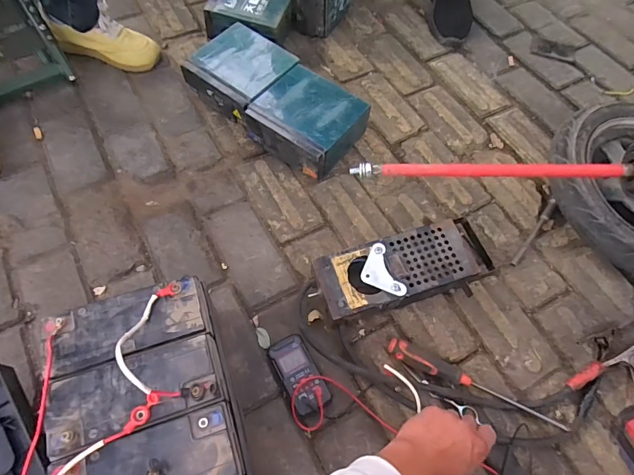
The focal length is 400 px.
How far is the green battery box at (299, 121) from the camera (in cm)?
79.4
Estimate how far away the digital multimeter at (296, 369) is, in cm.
60.3
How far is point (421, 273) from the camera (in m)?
0.636
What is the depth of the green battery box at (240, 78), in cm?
84.1
